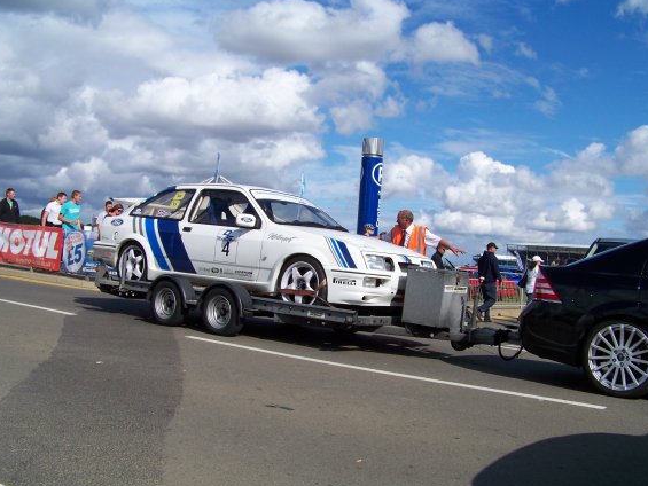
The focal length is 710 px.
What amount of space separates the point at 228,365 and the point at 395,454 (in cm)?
332

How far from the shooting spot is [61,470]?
4312mm

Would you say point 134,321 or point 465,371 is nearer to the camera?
point 465,371

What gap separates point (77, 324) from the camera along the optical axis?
10258mm

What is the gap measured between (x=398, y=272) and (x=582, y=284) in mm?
2343

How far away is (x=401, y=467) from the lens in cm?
459

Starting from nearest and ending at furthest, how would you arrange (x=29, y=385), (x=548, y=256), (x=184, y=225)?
1. (x=29, y=385)
2. (x=184, y=225)
3. (x=548, y=256)

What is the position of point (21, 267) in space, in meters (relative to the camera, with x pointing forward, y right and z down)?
(19.99, -8.53, 0.70)

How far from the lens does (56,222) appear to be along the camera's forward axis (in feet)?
62.4

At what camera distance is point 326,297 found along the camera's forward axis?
28.9 feet

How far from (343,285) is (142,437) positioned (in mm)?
4023

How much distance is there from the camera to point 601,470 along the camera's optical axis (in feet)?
15.2

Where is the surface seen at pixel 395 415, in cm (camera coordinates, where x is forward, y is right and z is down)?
(587, 59, 144)

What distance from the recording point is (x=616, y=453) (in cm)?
502

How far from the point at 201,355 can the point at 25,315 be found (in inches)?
164

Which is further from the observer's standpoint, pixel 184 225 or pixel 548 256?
pixel 548 256

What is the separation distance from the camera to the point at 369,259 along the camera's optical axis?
8.70 meters

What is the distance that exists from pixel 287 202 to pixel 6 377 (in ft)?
14.9

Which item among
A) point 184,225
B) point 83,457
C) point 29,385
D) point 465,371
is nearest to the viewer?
point 83,457

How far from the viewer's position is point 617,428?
18.8 feet

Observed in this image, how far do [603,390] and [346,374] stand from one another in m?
2.61

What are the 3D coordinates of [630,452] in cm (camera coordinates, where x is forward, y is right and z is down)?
(506, 221, 151)

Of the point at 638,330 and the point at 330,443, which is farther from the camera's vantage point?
the point at 638,330
